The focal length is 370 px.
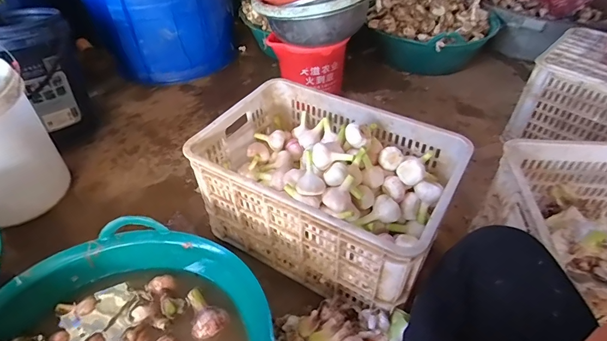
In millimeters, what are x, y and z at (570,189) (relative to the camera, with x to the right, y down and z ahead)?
(612, 43, 844)

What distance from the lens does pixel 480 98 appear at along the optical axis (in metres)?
1.350

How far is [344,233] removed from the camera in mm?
633

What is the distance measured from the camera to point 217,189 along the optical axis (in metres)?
0.816

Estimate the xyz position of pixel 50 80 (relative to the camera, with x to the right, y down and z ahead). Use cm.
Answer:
(-76.1, -26.9, 110.8)

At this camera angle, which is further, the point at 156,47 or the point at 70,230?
the point at 156,47

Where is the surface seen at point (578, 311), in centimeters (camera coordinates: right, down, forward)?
(30.5, 15.6, 40.9)

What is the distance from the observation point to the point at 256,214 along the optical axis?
79.1cm

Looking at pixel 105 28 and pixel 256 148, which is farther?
pixel 105 28

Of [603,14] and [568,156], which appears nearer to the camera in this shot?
[568,156]

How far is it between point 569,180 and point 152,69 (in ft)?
4.647

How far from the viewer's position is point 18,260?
96.2cm

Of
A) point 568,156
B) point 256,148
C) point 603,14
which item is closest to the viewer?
point 568,156

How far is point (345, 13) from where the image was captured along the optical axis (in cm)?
107.9

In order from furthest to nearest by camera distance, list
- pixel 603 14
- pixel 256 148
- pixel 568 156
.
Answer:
pixel 603 14 > pixel 256 148 > pixel 568 156

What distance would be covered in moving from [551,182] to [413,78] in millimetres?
700

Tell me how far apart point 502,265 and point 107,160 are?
1.170 metres

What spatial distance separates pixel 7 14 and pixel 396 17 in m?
1.348

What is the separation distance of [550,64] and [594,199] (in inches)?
14.90

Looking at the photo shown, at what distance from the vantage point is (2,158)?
2.958 feet

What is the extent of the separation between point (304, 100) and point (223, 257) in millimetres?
454

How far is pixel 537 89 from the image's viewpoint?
102.5 cm

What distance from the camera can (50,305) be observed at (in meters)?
0.731
